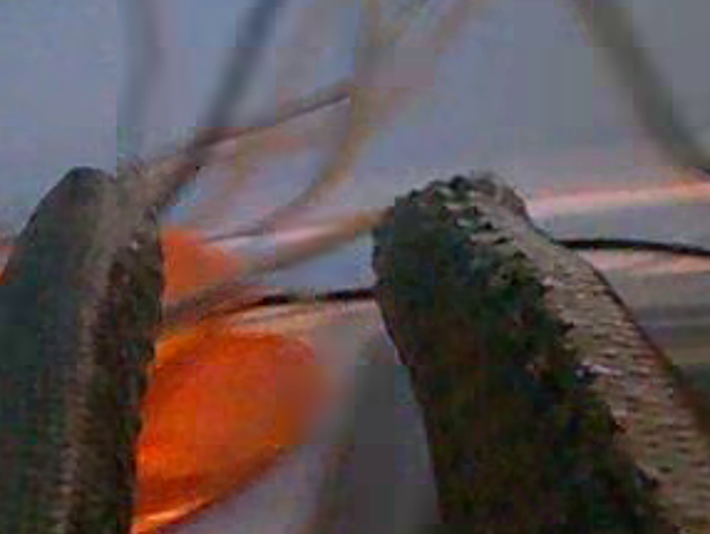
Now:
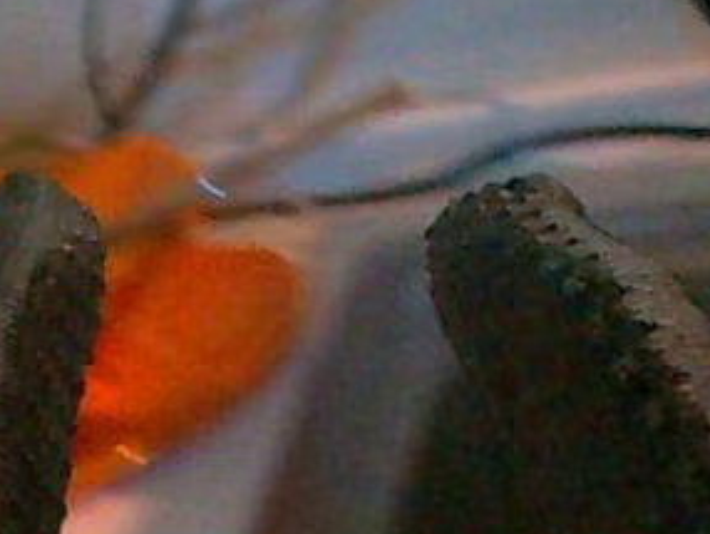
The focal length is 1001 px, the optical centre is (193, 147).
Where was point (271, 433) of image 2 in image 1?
[297, 496]
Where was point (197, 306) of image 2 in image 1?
[227, 383]
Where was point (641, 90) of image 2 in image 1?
[616, 208]
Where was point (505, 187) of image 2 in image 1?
on the gripper
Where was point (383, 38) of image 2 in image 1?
[389, 151]
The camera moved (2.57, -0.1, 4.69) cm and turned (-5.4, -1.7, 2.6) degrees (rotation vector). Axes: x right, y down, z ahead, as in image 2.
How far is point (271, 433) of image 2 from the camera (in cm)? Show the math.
In image 1: (297, 496)
Lens distortion: small
Corrected for the turn = (297, 496) rotated by (5.4, 1.7, -2.6) degrees = (337, 389)
Parallax in x = 337 - 271 = 66 px
Pixels from centre = 337 - 193 = 144 px
Depth = (focal length · move right - pixels from centre · move ahead) / parallax = (1001 · 2.57 - 144 · 4.69) / 66 = (2572.57 - 675.36) / 66 = 1897.21 / 66 = 28.7 cm
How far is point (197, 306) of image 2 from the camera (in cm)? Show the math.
In image 1: (227, 383)
Lens distortion: small
Corrected for the turn = (227, 383) rotated by (5.4, 1.7, -2.6) degrees = (264, 283)
Parallax in x = 264 - 197 = 67 px
Pixels from centre = 264 - 193 = 71 px
Depth = (focal length · move right - pixels from centre · move ahead) / parallax = (1001 · 2.57 - 71 · 4.69) / 67 = (2572.57 - 332.99) / 67 = 2239.58 / 67 = 33.4 cm
